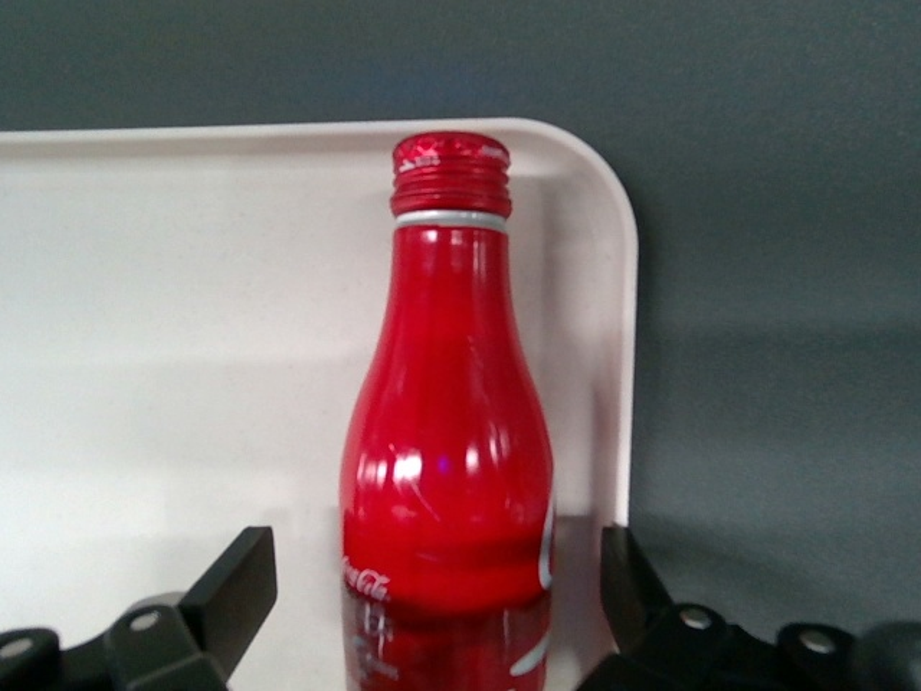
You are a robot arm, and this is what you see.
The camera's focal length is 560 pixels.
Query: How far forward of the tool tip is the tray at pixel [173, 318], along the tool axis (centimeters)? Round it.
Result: Roughly 2 centimeters ahead of the tips.
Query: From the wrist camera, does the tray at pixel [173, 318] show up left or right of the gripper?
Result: Left, that's it.
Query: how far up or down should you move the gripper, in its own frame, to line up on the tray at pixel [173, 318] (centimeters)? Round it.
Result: It's 6 centimeters up.
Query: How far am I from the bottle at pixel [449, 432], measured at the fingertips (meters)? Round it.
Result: Distance is 0.05 meters.
